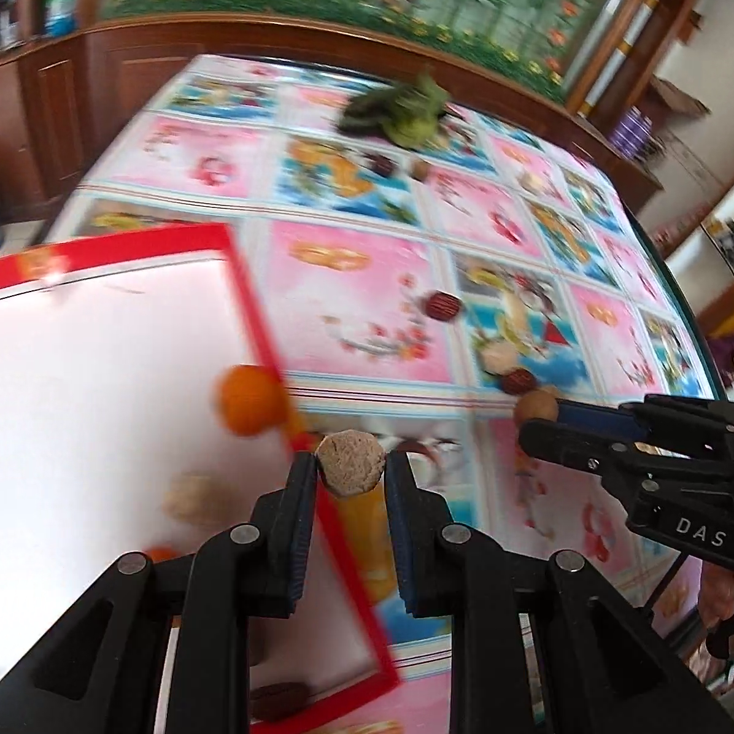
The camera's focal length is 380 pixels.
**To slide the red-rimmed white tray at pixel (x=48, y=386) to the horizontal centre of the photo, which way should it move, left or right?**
Right

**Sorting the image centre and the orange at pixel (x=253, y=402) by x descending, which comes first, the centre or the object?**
The centre

